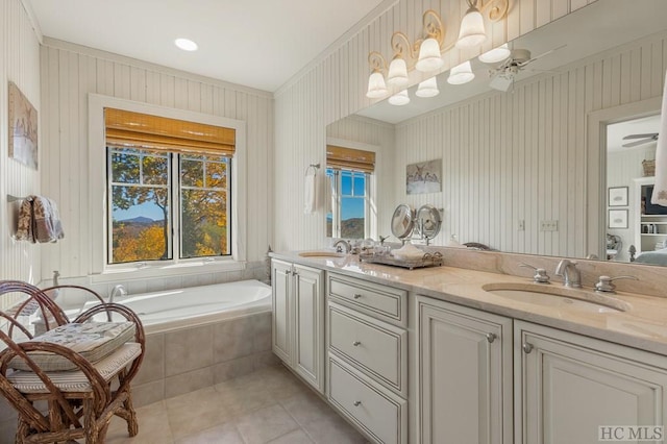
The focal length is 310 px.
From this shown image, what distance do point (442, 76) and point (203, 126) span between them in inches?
95.9

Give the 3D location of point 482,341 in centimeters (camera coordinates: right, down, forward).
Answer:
(50, 40, 105)

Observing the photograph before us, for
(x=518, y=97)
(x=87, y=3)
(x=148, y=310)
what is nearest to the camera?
(x=518, y=97)

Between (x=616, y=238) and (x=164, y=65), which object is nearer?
(x=616, y=238)

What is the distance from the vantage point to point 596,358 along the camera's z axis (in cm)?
80

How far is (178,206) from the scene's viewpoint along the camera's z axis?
3217 millimetres

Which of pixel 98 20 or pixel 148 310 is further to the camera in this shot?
pixel 148 310

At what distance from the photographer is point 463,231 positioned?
1.72 meters

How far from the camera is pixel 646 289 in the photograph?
43.1 inches

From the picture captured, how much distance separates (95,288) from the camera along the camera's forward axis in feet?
8.98

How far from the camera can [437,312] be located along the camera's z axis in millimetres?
1204

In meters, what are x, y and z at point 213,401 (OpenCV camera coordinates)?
(-0.81, 1.21, 2.11)

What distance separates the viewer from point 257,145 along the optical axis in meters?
3.55

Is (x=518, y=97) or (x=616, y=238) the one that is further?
(x=518, y=97)

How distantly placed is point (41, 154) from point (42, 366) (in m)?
2.02

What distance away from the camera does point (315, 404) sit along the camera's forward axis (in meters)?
2.06

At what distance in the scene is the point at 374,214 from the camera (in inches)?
88.5

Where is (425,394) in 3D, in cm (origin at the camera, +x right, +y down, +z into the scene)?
(37, 69, 125)

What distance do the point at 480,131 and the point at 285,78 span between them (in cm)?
226

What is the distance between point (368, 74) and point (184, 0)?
1.30 meters

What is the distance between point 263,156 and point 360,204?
1.69 m

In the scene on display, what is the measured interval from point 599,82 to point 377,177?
4.08 ft

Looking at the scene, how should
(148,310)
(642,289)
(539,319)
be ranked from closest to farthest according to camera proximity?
(539,319) < (642,289) < (148,310)
